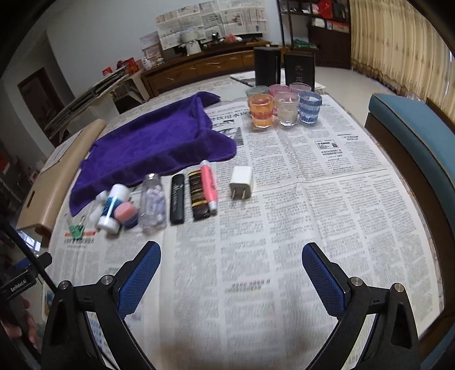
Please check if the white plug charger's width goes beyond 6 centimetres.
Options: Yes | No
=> No
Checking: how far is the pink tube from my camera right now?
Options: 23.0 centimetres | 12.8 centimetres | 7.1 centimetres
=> 23.0 centimetres
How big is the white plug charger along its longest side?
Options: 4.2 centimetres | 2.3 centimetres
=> 4.2 centimetres
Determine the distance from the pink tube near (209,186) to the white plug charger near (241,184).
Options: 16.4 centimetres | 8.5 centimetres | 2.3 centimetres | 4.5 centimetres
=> 4.5 centimetres
